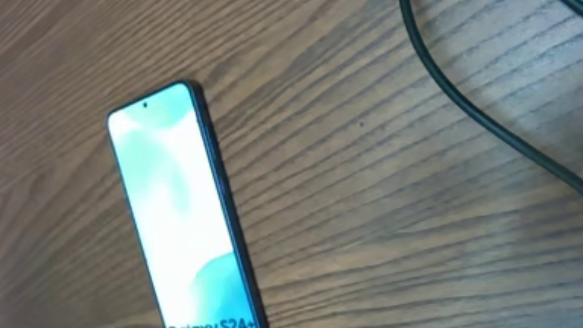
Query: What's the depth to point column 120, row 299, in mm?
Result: 348mm
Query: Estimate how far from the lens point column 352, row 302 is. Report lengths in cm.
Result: 25.6cm
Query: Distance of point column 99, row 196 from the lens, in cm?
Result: 34.7cm
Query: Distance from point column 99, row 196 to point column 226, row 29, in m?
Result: 0.151m
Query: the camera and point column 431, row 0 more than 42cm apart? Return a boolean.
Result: False
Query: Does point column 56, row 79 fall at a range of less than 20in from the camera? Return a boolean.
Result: True
